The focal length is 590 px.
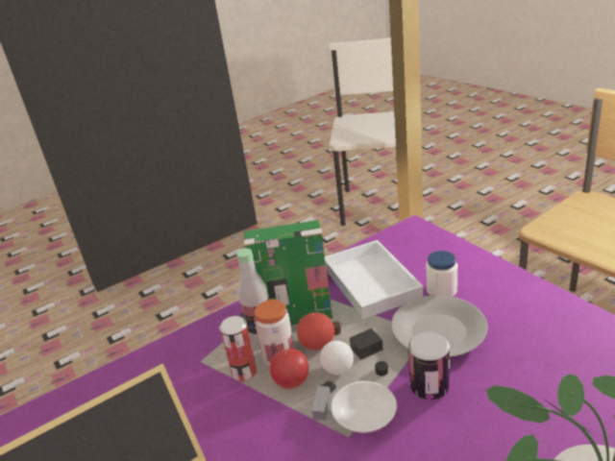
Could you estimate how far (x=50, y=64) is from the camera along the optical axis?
234.0 centimetres

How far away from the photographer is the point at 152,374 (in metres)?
1.005

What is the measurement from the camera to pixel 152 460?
0.992 m

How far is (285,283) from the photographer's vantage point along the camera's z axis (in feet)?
4.168

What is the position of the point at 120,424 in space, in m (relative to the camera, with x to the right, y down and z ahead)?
(-0.311, 0.323, 0.975)

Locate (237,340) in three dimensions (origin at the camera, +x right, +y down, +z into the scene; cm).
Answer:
(-13.5, 21.4, 113.7)

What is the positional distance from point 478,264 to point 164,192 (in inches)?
70.66

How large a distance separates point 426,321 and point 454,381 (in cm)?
17.9

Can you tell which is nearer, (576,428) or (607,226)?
(576,428)

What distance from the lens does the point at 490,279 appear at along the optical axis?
1.390 m

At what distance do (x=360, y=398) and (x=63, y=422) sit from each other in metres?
0.522

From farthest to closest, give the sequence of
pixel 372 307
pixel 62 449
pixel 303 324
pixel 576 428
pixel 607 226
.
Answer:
pixel 607 226, pixel 372 307, pixel 303 324, pixel 576 428, pixel 62 449

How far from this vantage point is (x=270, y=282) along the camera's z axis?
126.5 cm

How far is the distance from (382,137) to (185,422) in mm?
2084

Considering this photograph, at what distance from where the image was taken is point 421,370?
1.061 metres

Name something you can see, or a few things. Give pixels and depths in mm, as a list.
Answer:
- can [238,348]: 1147 mm
- ball [336,357]: 1142 mm
- jar [273,328]: 1160 mm
- plate [441,320]: 1277 mm

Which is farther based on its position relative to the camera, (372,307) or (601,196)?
(601,196)

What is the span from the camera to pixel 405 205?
2729 millimetres
